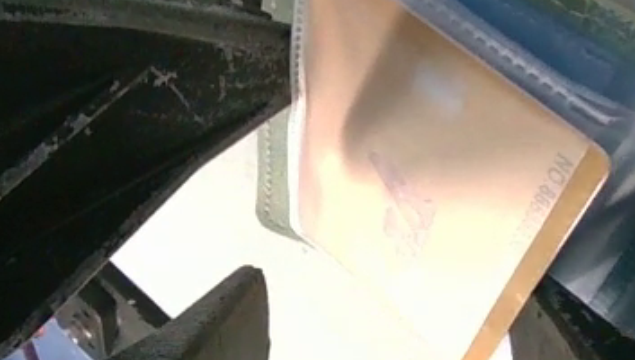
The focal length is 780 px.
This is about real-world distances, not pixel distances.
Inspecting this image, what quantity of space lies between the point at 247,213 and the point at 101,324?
0.171m

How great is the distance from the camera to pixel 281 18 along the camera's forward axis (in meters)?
0.151

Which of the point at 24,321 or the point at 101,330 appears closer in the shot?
the point at 24,321

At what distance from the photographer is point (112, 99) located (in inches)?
4.64

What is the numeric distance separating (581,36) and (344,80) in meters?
0.040

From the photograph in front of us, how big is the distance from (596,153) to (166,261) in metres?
0.208

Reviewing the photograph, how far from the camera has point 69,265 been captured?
128mm

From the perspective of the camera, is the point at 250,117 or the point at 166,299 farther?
the point at 166,299

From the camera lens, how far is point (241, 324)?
123 millimetres

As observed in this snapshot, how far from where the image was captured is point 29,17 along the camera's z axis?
100mm

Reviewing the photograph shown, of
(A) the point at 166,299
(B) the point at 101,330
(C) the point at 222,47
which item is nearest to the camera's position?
(C) the point at 222,47

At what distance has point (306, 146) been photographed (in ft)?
0.480

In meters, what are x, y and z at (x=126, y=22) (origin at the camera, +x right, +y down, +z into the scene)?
(-0.026, -0.022, 0.111)

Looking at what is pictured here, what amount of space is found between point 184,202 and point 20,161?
0.422 ft

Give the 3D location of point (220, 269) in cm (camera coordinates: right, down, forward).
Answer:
(-3.1, 2.9, 25.3)

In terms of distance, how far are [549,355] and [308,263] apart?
105 millimetres

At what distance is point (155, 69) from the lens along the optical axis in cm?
11.9

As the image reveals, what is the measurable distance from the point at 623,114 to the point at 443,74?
2.7 cm

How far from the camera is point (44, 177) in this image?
0.121 meters

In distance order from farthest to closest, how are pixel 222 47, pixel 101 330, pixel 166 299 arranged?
pixel 101 330, pixel 166 299, pixel 222 47

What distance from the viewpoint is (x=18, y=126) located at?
113 millimetres

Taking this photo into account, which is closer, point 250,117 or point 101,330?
point 250,117

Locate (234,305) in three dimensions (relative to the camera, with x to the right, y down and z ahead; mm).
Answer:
(-12, 19, 119)
